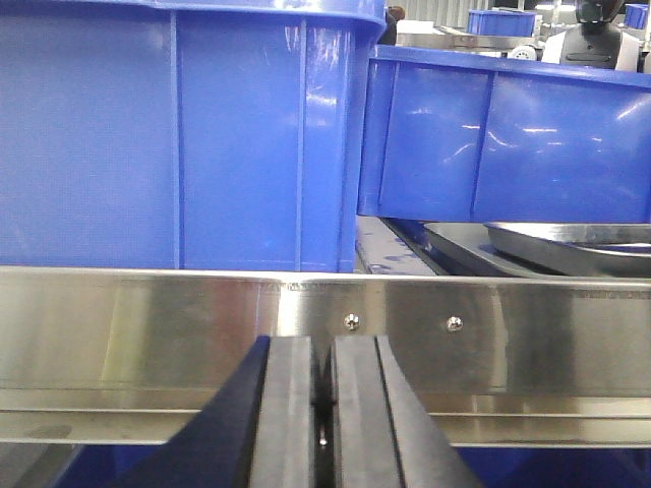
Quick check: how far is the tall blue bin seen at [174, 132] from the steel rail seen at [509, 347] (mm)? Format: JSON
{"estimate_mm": 222}

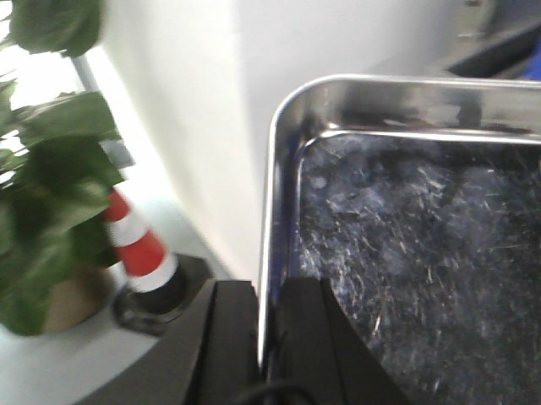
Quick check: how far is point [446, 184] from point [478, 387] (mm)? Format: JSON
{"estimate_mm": 76}

